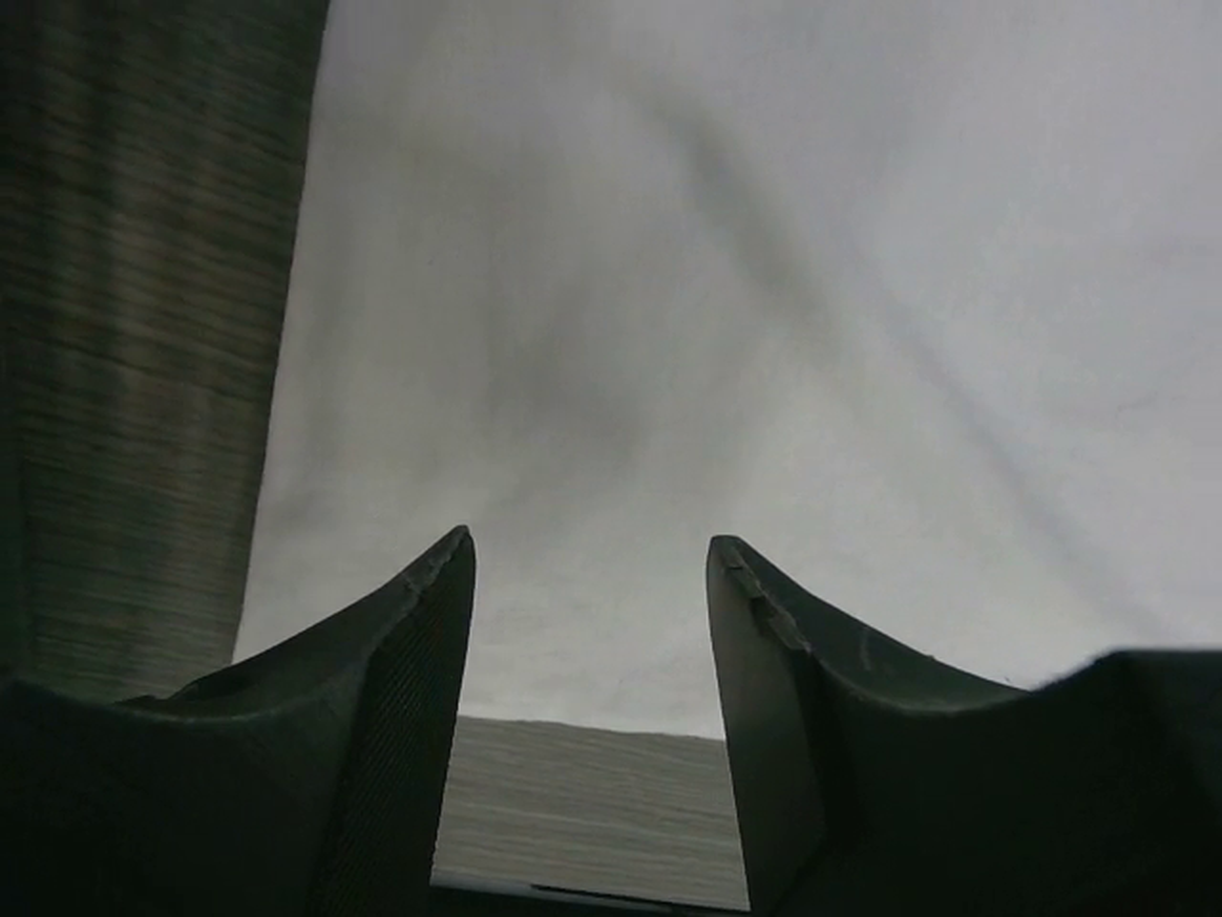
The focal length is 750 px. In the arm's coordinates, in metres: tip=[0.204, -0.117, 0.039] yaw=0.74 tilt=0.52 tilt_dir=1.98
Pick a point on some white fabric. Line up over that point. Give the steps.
White fabric: at (842, 285)
Spot straight below the gripper: (573, 492)
Error right in the picture ≈ 0.061 m
Error up in the picture ≈ 0.047 m
Picture right, in the arm's axes = (cos(yaw), sin(yaw)) = (cos(0.74), sin(0.74)) = (0.738, 0.674)
Picture up, in the arm's axes = (-sin(yaw), cos(yaw)) = (-0.674, 0.738)
Move = error right × picture right + error up × picture up = 0.061 × (0.738, 0.674) + 0.047 × (-0.674, 0.738) = (0.013, 0.076) m
Goal = tip + move = (0.204, -0.117) + (0.013, 0.076) = (0.217, -0.041) m
Distance to move = √(0.013² + 0.076²) = 0.077 m
Already lined up (within 0.02 m)? 0.077 ≥ 0.02, so no
